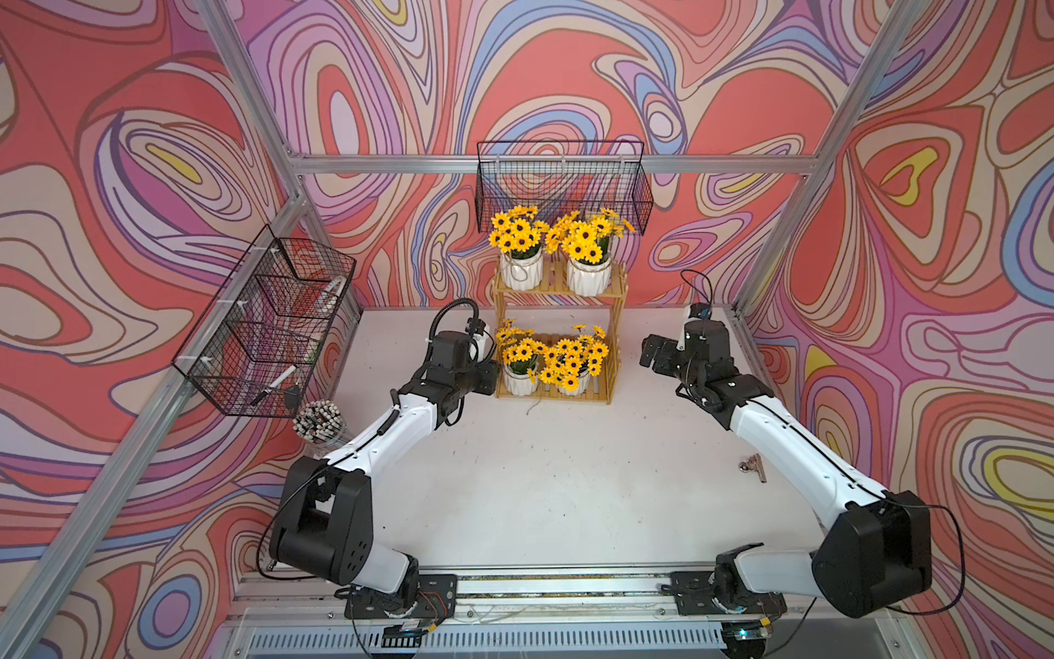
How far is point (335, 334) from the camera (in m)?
1.152
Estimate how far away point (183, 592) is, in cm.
63.9
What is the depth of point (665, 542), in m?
0.824
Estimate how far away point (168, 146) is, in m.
0.626
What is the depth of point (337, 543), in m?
0.429
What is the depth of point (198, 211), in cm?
67.9
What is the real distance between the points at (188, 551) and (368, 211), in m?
0.780
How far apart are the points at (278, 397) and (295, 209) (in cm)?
45.7
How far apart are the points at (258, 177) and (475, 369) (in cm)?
60.6
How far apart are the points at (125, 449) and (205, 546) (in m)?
0.258
